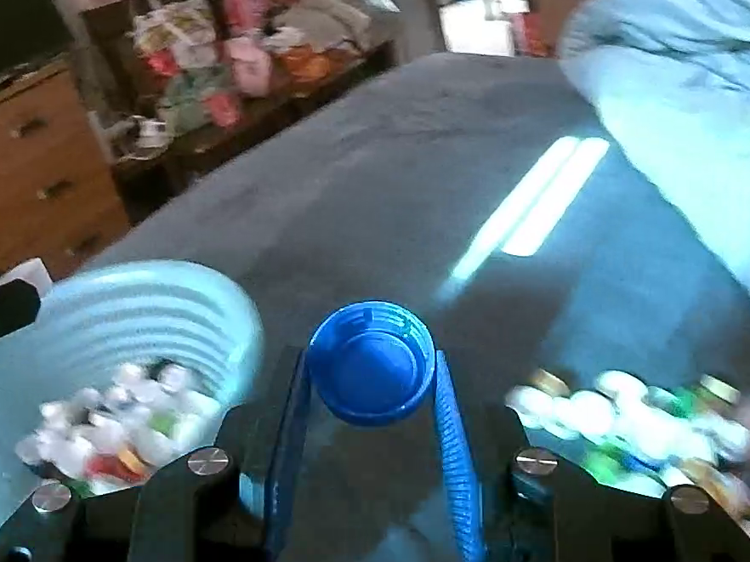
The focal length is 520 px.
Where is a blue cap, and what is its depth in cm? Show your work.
Position in the image: (372, 356)
Endpoints: (352, 303), (392, 421)
Size in pixels = sqrt((392 - 352)**2 + (421 - 303)**2) = 125 px
True size ~ 2.9 cm
Depth = focal length * true size / size in pixels = 520 * 2.9 / 125 = 12.1 cm
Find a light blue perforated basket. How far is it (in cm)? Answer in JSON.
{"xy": [189, 315], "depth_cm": 48.8}
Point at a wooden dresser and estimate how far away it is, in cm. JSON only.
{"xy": [9, 180], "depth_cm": 111.4}
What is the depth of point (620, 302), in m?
0.48
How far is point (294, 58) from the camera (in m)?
1.78
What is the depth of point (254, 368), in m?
0.35
